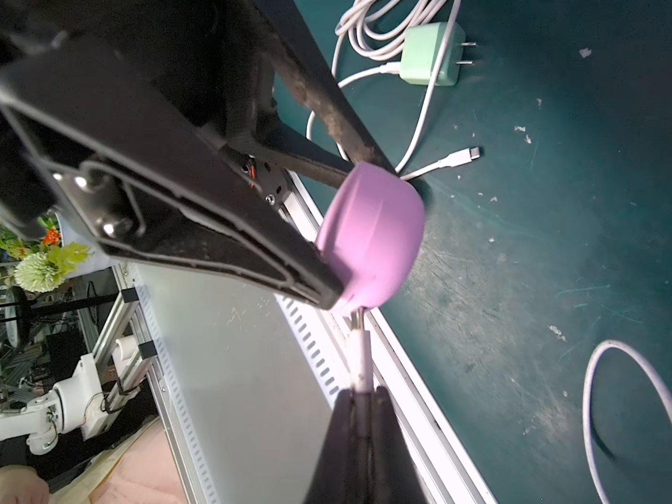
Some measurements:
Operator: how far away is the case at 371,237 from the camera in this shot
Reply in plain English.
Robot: Roughly 8.5 cm.
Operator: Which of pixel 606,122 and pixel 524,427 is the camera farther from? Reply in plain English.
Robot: My answer is pixel 524,427.
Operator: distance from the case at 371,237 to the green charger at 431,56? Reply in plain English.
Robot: About 23.0 cm apart.
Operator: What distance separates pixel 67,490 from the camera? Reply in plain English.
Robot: 78.6 cm or so.
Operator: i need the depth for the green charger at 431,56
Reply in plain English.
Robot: The green charger at 431,56 sits about 24.9 cm away.
